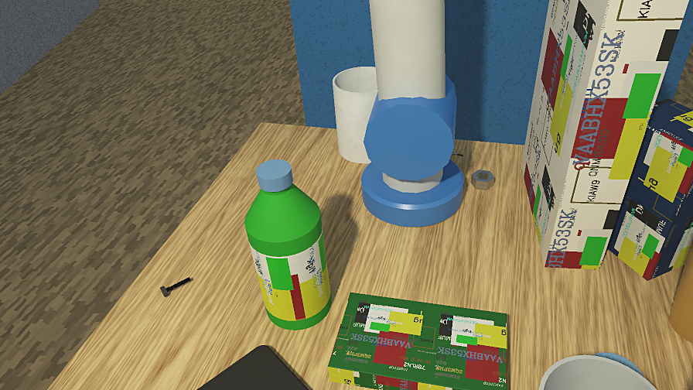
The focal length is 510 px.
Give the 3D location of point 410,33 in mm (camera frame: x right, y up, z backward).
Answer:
(62, 158, -502)

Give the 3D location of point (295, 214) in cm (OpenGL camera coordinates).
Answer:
(-4.4, -1.7, -44.3)

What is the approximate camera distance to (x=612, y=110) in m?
0.436

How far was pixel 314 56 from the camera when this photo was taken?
99.2cm

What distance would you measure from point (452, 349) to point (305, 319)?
0.145 meters

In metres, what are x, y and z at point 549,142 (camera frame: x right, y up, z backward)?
(0.218, 0.056, -0.551)

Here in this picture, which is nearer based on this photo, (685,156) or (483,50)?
(685,156)

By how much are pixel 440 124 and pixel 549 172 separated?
129mm

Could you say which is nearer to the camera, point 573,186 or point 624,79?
point 624,79

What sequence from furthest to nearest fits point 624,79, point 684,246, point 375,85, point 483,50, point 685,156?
1. point 483,50
2. point 375,85
3. point 684,246
4. point 685,156
5. point 624,79

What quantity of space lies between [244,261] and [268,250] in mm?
159

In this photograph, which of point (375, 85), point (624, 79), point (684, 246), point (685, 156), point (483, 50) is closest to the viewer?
point (624, 79)

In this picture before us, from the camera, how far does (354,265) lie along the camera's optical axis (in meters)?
0.580

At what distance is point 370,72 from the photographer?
73.9 centimetres

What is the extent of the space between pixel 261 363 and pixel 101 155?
2.469 meters

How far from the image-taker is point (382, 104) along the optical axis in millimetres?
555

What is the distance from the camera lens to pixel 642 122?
1.442ft

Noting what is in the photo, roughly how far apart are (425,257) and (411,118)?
0.159 m

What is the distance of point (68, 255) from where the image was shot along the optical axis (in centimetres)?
202.7

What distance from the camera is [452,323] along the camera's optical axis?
479 millimetres

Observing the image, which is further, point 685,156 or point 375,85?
point 375,85

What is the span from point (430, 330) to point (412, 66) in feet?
0.855

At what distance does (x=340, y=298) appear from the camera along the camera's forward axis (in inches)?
21.39
